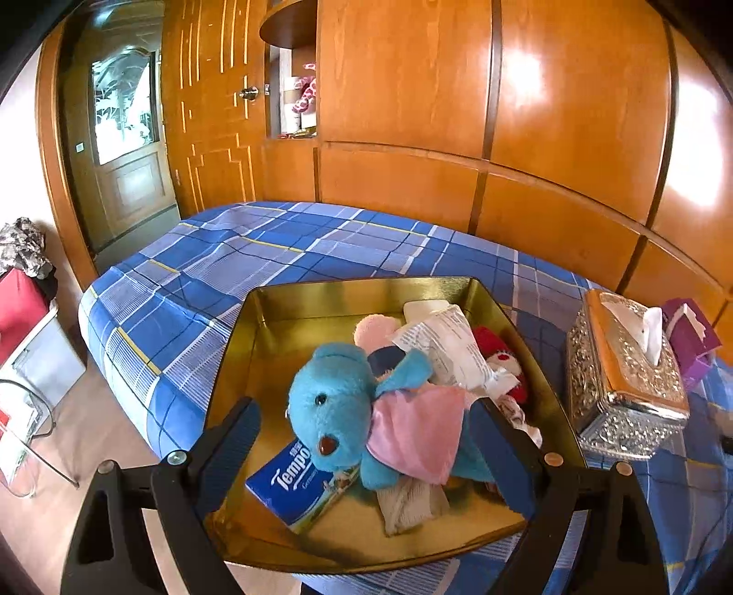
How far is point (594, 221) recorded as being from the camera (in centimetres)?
39.2

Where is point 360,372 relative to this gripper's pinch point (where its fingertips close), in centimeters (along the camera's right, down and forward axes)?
(-0.2, -0.4, 3.2)

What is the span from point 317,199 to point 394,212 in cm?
21.2

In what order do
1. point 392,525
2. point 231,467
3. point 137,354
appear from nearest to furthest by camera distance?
point 231,467 < point 392,525 < point 137,354

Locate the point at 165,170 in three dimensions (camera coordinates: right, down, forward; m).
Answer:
(-2.358, -1.780, 2.372)

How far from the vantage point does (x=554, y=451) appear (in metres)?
0.179

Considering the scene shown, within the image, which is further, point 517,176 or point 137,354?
point 517,176

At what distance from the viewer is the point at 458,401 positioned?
0.159 m

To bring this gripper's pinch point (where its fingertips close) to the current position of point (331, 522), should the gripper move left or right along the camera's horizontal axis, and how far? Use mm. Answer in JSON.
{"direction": "left", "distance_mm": 24}

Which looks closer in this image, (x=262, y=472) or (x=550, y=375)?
(x=262, y=472)

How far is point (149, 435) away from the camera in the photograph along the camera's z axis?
0.787 ft

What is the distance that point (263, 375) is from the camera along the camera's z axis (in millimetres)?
277

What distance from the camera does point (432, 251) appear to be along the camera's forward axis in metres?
0.473

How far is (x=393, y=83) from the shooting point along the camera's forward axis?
0.417m

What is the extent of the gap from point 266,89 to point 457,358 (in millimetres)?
1319

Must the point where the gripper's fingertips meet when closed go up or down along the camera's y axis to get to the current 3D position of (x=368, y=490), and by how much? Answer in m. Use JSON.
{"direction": "down", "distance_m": 0.100}

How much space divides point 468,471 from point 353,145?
2.081 feet

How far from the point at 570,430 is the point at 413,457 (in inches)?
5.40

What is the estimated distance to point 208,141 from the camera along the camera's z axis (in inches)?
43.42

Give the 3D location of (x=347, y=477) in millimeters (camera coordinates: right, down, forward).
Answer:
(-11, 109, 172)

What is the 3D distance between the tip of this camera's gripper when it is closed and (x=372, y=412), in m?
0.029

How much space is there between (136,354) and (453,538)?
41.0 centimetres

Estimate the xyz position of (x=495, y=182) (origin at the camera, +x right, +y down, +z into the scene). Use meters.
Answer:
(0.259, -0.269, 0.462)

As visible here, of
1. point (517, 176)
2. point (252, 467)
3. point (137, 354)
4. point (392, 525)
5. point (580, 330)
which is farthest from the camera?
point (517, 176)

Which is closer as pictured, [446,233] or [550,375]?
[550,375]

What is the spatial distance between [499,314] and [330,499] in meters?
0.244

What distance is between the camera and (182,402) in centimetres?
24.1
